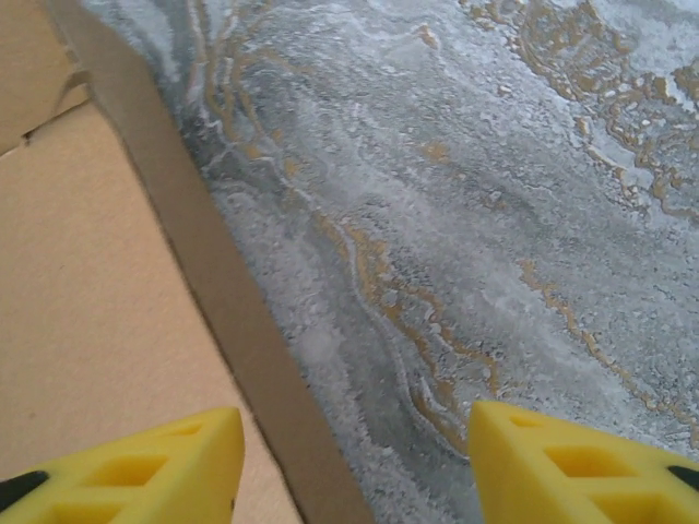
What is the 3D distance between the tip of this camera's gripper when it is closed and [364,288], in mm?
53

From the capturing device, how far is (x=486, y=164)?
0.14 m

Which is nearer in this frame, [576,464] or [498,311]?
[576,464]

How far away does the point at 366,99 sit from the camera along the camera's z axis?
0.14 metres

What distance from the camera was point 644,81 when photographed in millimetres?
130

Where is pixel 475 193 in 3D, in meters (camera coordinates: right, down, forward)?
(0.040, -0.022, 0.135)

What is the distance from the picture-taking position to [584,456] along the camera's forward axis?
0.07 metres

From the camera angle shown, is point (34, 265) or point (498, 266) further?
point (34, 265)

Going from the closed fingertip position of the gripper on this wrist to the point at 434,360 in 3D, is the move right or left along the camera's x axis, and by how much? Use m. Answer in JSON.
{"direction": "right", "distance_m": 0.025}

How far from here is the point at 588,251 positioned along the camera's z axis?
0.13 metres

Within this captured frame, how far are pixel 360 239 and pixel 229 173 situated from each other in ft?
0.17

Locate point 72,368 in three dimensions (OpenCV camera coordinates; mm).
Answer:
(-100, 38, 152)

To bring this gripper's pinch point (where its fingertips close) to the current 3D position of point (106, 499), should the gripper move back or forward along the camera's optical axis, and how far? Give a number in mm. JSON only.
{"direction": "back", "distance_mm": 35}

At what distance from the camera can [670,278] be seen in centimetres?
12.6

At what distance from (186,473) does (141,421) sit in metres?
0.10

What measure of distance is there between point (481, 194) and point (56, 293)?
0.15m

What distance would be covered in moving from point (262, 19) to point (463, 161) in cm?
8.7

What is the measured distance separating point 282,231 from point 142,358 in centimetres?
6.6

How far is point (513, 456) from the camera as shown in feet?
0.23

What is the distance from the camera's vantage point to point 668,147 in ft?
0.42

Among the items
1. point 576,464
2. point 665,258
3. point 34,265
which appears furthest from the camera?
point 34,265

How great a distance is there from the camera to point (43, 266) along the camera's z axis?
0.513ft

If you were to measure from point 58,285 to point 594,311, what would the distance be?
0.18 metres

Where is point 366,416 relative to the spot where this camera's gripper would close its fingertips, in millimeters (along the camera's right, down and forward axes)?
(4, 14, 43)

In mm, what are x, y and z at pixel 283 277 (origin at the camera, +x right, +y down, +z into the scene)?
(-23, 5, 143)

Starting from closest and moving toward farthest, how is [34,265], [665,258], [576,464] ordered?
[576,464]
[665,258]
[34,265]
